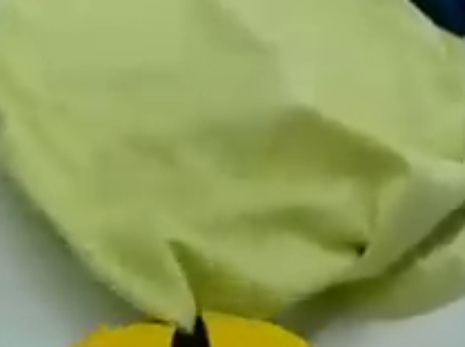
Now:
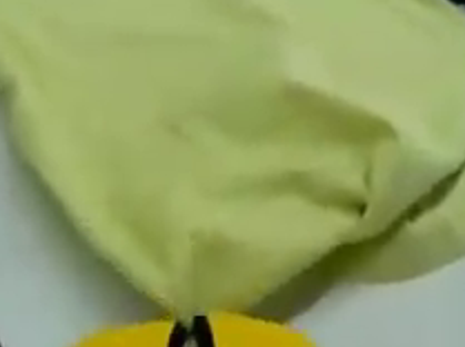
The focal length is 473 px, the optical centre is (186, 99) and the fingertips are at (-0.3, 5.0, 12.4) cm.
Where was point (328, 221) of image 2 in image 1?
[327, 260]
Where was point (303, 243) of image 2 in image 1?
[305, 281]
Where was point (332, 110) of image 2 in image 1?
[337, 142]
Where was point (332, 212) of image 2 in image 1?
[332, 252]
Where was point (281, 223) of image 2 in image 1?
[283, 260]
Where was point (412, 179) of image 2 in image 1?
[420, 213]
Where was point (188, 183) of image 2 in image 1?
[185, 219]
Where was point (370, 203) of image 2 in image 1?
[371, 243]
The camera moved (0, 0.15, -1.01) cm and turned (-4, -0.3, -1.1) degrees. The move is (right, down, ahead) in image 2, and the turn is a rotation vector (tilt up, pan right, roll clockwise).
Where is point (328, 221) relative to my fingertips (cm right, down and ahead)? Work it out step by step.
In image 1: (327, 260)
Lens distortion: too large to triangulate
Estimated depth: about 17.3 cm
Right of the camera: about 5.5 cm
Down from the camera: about 4.7 cm
From the fingertips = (right, down, depth) - fingertips = (5.5, 4.7, 17.3) - (-0.3, 5.0, 12.4) = (5.8, -0.3, 4.9) cm
Between the fingers? no
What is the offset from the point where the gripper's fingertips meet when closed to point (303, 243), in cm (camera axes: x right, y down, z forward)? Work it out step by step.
In image 1: (305, 281)
Lens distortion: too large to triangulate
Estimated depth: about 15.9 cm
Right of the camera: about 4.2 cm
Down from the camera: about 5.1 cm
From the fingertips = (right, down, depth) - fingertips = (4.2, 5.1, 15.9) - (-0.3, 5.0, 12.4) = (4.5, 0.1, 3.5) cm
Between the fingers? no
